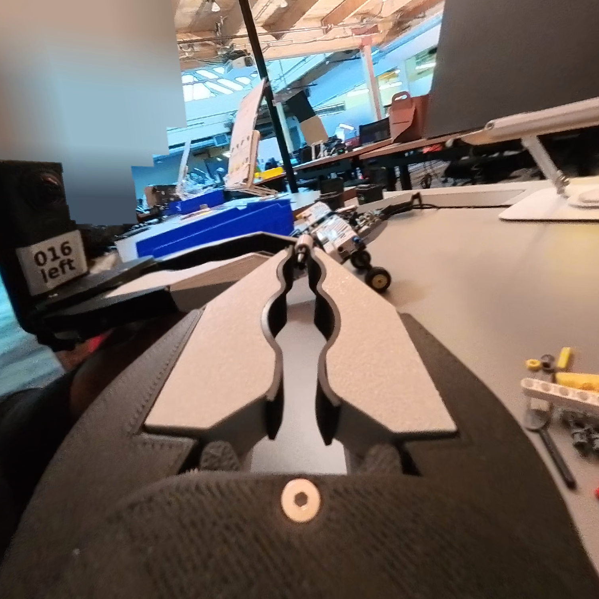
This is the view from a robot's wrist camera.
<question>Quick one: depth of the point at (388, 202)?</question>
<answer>About 69.0 centimetres from the camera.</answer>
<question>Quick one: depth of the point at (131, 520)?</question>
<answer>About 5.0 centimetres from the camera.</answer>
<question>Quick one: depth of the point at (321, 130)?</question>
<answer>About 279.5 centimetres from the camera.</answer>
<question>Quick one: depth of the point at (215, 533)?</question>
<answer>About 4.9 centimetres from the camera.</answer>
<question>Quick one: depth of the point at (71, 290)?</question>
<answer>About 19.3 centimetres from the camera.</answer>
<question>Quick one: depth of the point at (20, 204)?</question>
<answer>About 17.3 centimetres from the camera.</answer>
